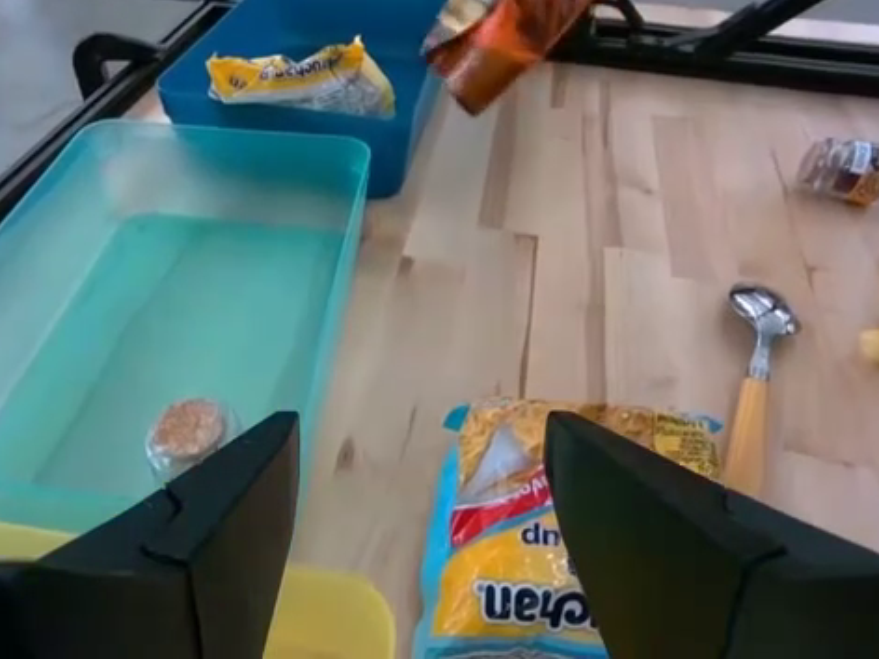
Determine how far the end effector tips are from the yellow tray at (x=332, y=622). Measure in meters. 0.148 m
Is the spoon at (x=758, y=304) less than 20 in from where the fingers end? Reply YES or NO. YES
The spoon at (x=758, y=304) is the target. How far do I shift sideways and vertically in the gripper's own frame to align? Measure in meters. 0.221 m to the right / 0.053 m down
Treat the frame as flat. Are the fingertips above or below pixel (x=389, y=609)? above
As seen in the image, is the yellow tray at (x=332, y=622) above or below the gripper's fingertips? below
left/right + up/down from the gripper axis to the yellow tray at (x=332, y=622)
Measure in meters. 0.025 m to the left / 0.124 m down
